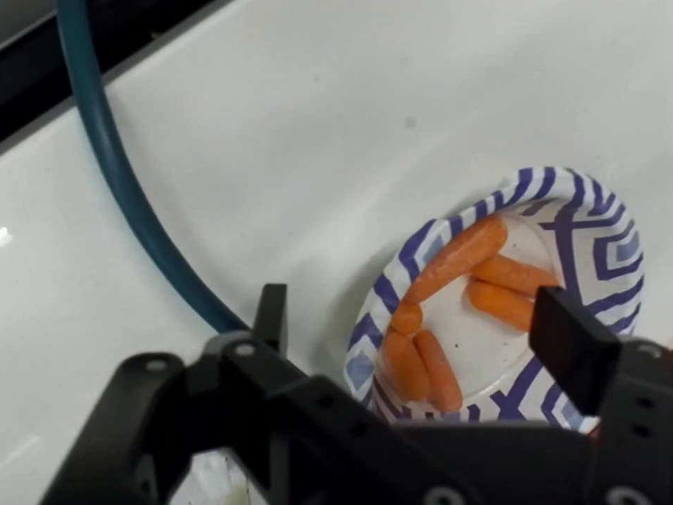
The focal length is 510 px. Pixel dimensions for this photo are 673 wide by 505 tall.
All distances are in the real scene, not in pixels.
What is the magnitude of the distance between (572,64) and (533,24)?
28mm

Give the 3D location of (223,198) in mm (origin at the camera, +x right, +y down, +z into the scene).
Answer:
(-39, -19, 177)

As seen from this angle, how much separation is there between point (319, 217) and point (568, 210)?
0.10 meters

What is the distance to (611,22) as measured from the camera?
0.722 ft

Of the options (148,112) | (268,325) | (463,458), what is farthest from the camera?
(148,112)

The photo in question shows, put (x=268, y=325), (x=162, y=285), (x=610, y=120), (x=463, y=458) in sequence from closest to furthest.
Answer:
1. (x=463, y=458)
2. (x=268, y=325)
3. (x=162, y=285)
4. (x=610, y=120)

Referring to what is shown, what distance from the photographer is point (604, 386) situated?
130 millimetres

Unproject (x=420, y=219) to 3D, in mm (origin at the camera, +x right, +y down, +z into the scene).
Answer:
(35, -14, 215)

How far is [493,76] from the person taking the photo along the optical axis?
20.5cm

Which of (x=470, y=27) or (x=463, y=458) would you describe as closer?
(x=463, y=458)

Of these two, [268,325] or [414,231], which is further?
[414,231]

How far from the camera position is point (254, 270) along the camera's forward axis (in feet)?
0.63

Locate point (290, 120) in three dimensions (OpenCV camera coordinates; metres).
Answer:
(-0.016, -0.046, 0.177)

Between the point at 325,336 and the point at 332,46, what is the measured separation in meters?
0.11

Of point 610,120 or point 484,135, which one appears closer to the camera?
point 484,135

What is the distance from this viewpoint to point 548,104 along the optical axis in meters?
0.22

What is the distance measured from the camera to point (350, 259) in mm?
207

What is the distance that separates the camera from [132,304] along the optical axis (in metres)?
0.18

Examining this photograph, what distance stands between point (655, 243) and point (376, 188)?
17.8 centimetres

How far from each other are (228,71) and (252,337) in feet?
0.29

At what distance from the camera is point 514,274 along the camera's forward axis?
228mm

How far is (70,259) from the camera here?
162 millimetres

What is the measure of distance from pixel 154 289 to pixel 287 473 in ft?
0.32
